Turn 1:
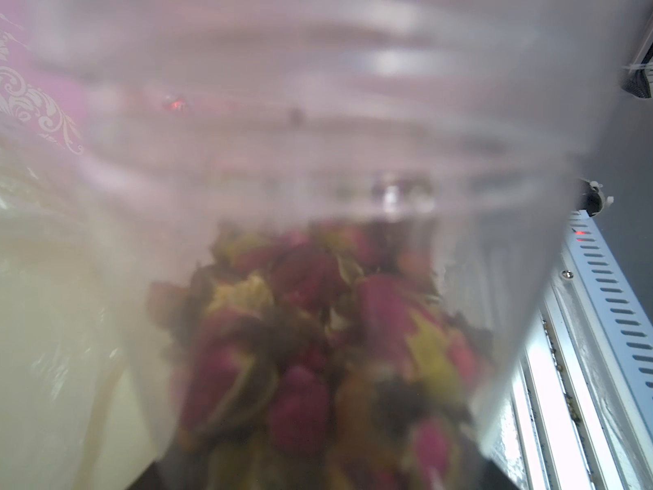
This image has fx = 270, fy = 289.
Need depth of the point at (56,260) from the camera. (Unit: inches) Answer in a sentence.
The distance from the camera to the point at (56,260) comes out to 4.2 in.

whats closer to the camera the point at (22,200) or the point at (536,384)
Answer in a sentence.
For the point at (22,200) versus the point at (536,384), closer to the camera is the point at (22,200).

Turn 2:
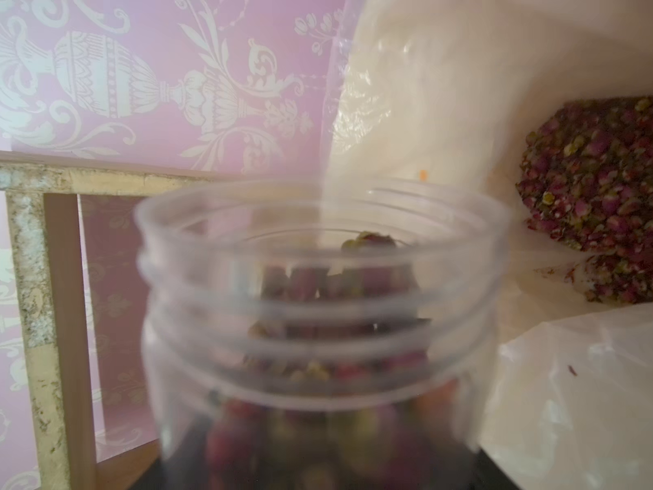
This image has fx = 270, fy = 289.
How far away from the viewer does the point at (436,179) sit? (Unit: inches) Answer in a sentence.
Looking through the camera, the point at (436,179) is about 9.6 in away.

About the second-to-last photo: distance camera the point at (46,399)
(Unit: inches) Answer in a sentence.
The distance from the camera to the point at (46,399) is 4.1 in.

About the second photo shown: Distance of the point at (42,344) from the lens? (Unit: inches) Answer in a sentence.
Along the camera's viewing axis, the point at (42,344) is 6.4 in out.

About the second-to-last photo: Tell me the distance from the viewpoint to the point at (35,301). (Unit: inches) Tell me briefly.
The point at (35,301) is at a depth of 4.0 in.

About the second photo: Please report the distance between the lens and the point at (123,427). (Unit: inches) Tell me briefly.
The depth of the point at (123,427) is 17.1 in.

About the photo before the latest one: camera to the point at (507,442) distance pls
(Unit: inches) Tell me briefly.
The depth at the point at (507,442) is 9.2 in.

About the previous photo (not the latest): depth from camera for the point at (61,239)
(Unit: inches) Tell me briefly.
The depth of the point at (61,239) is 4.2 in.

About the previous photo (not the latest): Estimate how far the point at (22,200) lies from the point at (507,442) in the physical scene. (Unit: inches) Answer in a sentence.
The direct distance between the point at (507,442) and the point at (22,200) works out to 13.3 in.

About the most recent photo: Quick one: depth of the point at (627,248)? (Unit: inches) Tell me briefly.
The point at (627,248) is at a depth of 9.5 in.

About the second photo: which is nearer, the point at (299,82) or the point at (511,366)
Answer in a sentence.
Checking the point at (299,82) against the point at (511,366), the one with less depth is the point at (511,366).

